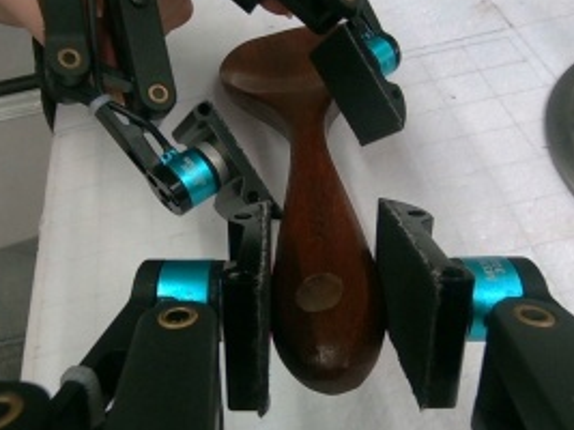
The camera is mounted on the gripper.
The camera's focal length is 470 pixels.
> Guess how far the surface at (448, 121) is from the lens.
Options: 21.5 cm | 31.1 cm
21.5 cm
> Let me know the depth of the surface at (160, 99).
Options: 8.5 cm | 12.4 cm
12.4 cm
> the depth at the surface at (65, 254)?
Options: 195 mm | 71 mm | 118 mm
195 mm
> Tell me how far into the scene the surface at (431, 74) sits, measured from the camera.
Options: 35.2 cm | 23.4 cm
23.4 cm
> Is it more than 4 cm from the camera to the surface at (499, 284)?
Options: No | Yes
Yes
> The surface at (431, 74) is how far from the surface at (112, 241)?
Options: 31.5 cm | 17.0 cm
17.0 cm
